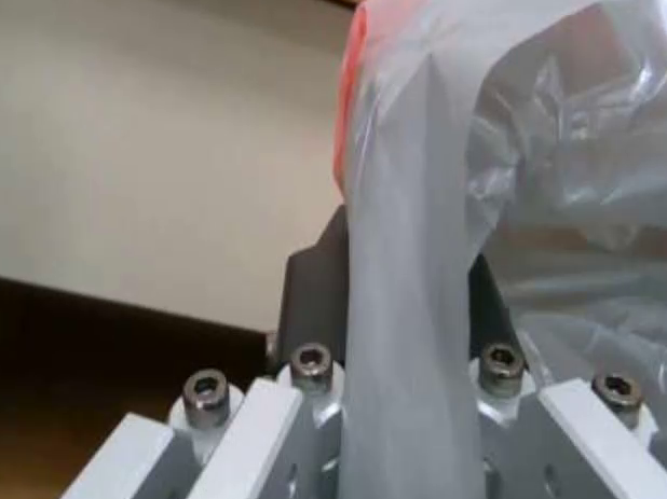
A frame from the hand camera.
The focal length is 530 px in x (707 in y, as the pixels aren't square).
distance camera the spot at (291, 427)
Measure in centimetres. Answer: 8.6 centimeters
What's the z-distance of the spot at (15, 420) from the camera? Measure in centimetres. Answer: 48.3 centimeters
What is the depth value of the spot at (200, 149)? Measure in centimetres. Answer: 26.1 centimeters
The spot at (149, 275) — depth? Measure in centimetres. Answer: 28.0 centimeters
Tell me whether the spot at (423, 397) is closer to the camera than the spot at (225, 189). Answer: yes
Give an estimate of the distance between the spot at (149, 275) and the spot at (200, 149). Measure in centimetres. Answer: 6.0 centimeters
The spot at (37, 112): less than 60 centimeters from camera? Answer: yes
